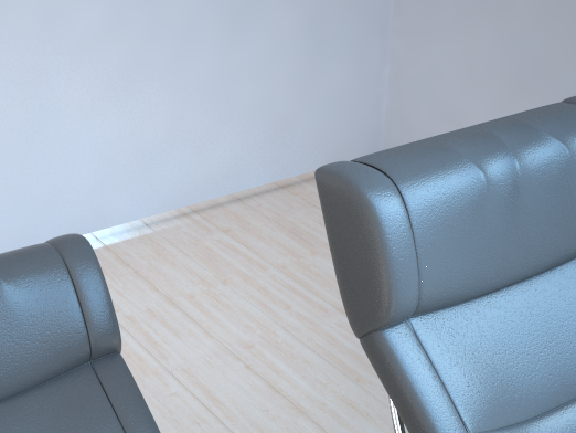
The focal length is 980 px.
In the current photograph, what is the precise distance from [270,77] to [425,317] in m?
2.79

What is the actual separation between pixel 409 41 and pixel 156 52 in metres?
1.31

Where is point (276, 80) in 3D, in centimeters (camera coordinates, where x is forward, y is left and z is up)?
(455, 6, 62)

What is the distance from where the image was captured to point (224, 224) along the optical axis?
4.42 metres

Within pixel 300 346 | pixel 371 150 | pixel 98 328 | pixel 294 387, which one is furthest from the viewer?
pixel 371 150

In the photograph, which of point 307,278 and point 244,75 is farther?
point 244,75

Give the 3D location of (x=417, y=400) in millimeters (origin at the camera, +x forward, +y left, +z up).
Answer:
(1787, -233, -333)

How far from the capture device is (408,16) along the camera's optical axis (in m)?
4.74

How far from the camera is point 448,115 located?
4.69 metres

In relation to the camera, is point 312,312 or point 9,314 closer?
point 9,314

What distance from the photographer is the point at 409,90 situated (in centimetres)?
485

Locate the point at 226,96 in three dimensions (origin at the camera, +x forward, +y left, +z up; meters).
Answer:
(4.41, 0.28, 0.53)

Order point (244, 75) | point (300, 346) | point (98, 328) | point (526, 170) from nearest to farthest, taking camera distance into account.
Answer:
point (526, 170)
point (98, 328)
point (300, 346)
point (244, 75)

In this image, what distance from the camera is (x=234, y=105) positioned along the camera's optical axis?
4453 millimetres

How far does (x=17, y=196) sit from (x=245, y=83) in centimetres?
116

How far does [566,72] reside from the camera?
161 inches

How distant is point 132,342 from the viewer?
3.52 m

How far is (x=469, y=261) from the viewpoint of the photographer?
1.89 meters

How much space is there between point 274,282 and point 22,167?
113 cm

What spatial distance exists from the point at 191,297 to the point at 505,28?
1.76 metres

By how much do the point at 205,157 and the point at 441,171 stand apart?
2.71 metres

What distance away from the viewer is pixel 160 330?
3602 mm

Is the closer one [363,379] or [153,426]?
[153,426]
